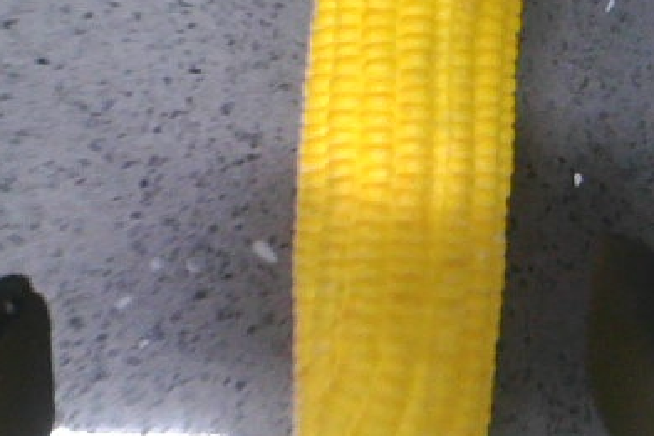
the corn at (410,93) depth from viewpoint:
18.6 centimetres.
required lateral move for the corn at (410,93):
Right.
